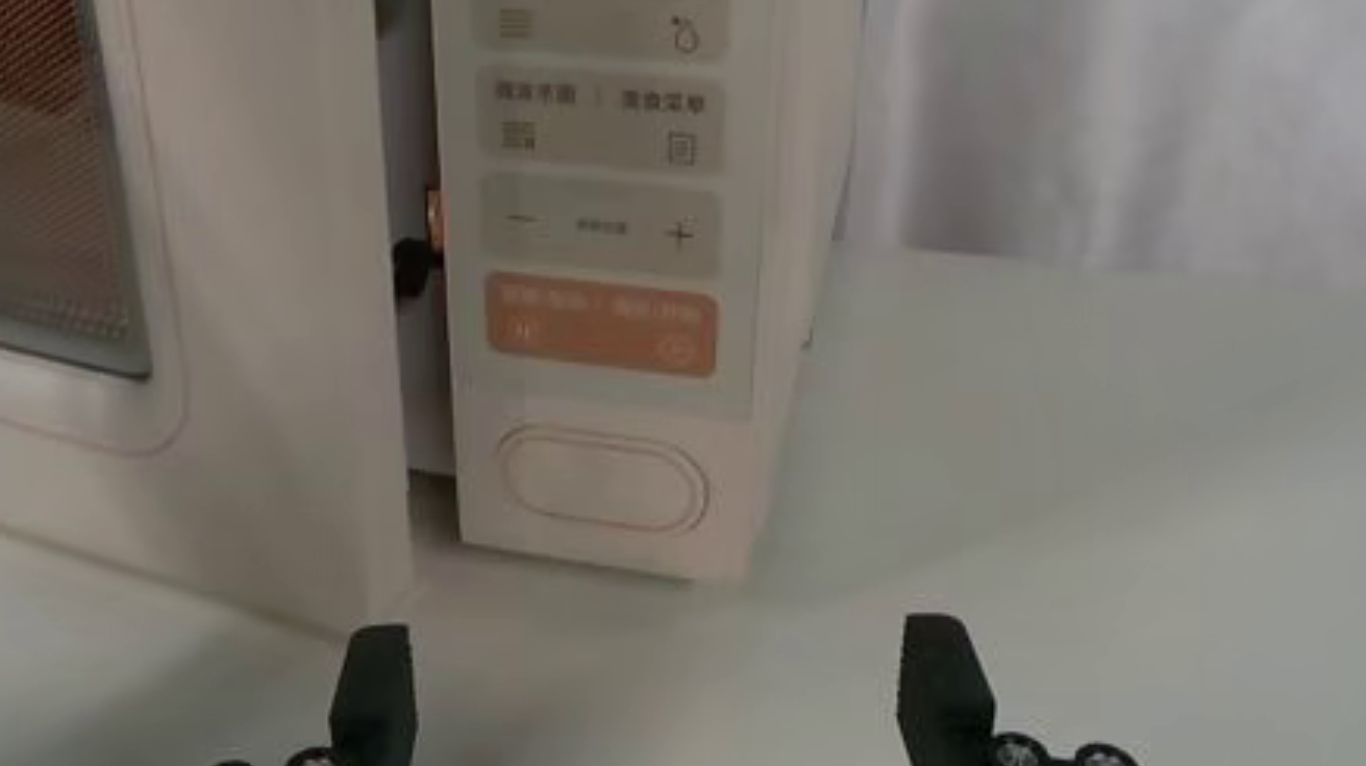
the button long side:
5 cm.
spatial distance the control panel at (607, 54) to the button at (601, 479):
11 cm.
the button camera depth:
32 cm.
